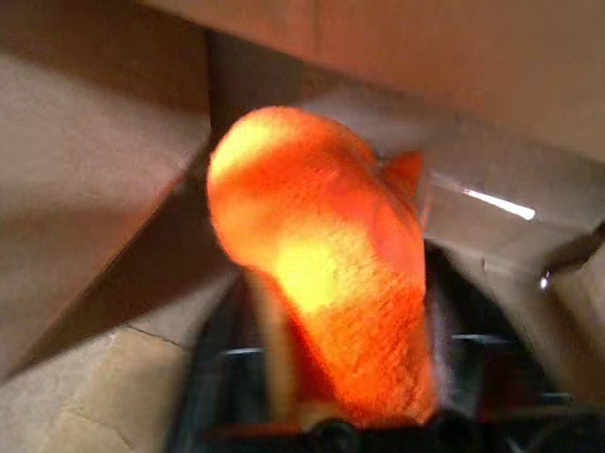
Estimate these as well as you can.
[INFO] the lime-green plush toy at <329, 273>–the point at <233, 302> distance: Lime-green plush toy not visible.
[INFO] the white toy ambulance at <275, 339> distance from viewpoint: White toy ambulance not visible.
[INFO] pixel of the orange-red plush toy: <321, 275>
